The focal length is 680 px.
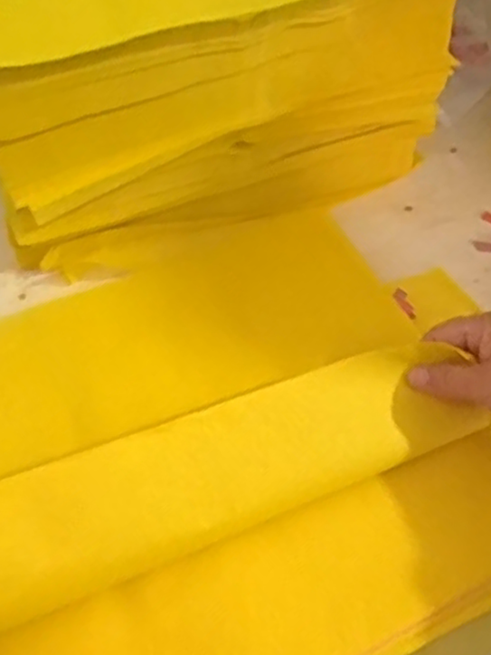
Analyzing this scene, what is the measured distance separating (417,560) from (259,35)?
0.356 metres

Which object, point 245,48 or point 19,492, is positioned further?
point 245,48

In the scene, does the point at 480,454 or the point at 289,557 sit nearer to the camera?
the point at 289,557

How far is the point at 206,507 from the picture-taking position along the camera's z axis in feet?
1.303

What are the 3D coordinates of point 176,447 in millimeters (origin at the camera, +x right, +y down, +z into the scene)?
(-40, 70, 397)

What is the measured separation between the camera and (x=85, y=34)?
43.1 cm

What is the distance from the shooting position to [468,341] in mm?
418

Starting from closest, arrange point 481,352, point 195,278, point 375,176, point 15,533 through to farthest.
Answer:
point 15,533
point 481,352
point 195,278
point 375,176

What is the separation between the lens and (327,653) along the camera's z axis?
14.61 inches

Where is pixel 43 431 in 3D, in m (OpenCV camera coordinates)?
(-0.140, 0.072, 0.467)

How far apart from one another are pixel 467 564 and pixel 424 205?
0.334 meters

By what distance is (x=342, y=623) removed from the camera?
379 mm

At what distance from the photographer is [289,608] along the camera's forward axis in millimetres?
383

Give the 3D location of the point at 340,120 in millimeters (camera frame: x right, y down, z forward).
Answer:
(78, -170, 561)

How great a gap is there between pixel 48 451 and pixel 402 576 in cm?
24.2

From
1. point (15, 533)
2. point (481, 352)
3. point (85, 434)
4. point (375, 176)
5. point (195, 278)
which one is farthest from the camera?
point (375, 176)

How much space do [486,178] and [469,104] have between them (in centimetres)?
10.0

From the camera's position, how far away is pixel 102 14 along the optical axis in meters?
0.447

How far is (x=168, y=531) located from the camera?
391 mm

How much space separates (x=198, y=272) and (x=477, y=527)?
0.275 meters

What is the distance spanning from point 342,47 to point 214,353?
244mm

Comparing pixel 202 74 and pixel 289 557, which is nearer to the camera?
pixel 289 557

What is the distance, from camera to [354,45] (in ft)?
1.648
